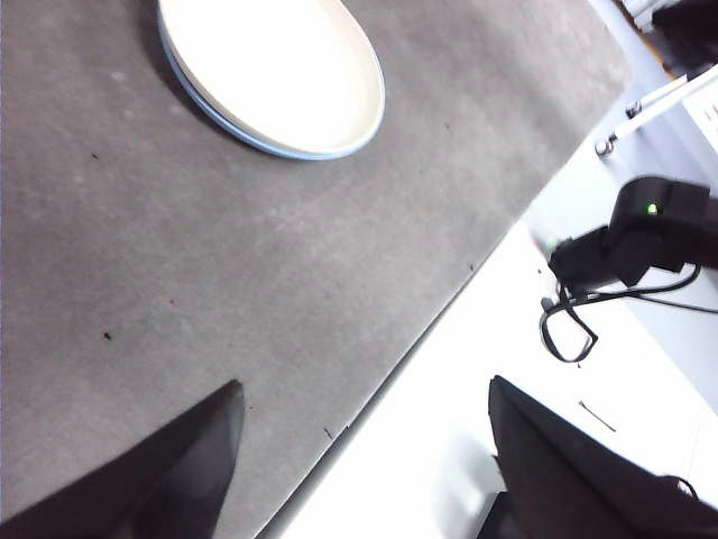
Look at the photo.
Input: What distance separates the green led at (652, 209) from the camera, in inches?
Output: 17.4 in.
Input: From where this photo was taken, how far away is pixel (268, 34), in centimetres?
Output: 45.0 cm.
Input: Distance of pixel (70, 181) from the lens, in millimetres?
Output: 323 mm.
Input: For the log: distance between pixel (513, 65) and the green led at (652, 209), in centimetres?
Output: 30.9 cm.
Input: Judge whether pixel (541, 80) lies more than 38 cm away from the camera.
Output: Yes.
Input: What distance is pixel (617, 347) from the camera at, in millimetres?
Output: 578 mm.
